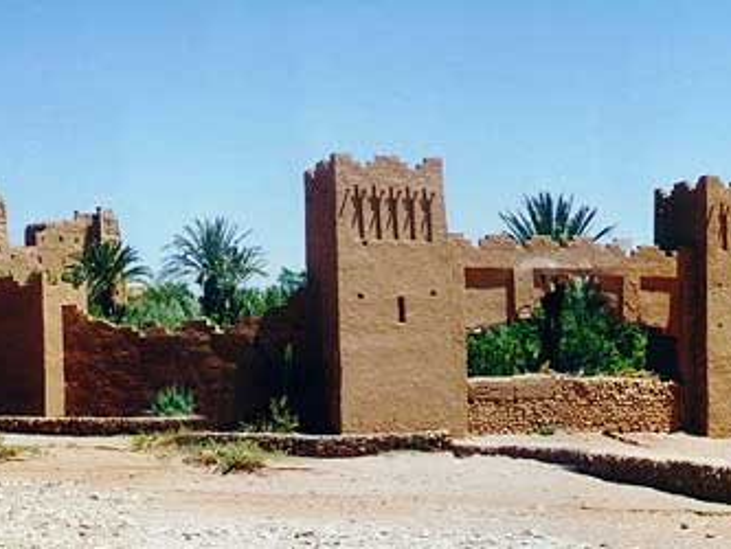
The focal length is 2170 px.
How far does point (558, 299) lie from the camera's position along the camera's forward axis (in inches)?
1183

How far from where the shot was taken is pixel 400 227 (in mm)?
25021

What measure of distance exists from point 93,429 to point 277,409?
7.36 ft

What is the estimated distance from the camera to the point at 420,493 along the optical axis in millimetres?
20807

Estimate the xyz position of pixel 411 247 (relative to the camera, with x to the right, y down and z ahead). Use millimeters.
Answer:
(521, -314, 25034)

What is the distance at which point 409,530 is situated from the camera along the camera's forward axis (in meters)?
18.1

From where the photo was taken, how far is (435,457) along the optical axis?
23691 millimetres

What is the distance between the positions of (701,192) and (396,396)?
16.3 feet

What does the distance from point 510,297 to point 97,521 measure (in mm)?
10111

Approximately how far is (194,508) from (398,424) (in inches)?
202

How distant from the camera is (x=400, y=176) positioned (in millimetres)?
24958

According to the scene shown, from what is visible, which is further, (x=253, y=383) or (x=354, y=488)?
(x=253, y=383)

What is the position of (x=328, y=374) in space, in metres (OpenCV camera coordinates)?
(-0.43, 1.14, 24.92)

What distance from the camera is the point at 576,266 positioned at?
27.8 meters

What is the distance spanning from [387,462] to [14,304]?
6.34 m

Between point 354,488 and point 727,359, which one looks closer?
point 354,488

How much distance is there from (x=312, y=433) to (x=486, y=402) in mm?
2148

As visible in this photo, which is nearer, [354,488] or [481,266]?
[354,488]

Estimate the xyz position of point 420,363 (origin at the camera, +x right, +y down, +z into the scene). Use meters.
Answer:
(0.62, 1.02, 25.04)

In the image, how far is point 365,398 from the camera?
24633mm

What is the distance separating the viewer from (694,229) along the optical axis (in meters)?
27.3
